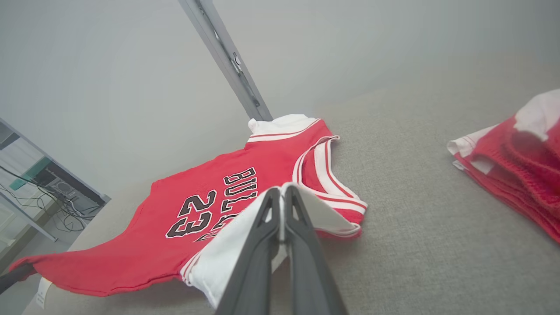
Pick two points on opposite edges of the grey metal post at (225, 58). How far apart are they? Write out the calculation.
Real size ~ 7.7 cm
Endpoints: (217, 64), (238, 51)
Apparent size = sqrt((238 - 217)**2 + (64 - 51)**2) = 25 px
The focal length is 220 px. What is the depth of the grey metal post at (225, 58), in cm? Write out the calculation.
Distance = focal length * real size / apparent size = 220 * 7.7 / 25 = 67.8 cm
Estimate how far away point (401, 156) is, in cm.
26.2
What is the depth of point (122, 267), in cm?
23.8
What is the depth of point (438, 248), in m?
0.174
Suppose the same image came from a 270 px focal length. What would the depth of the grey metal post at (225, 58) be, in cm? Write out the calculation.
Distance = focal length * real size / apparent size = 270 * 7.7 / 25 = 83.2 cm
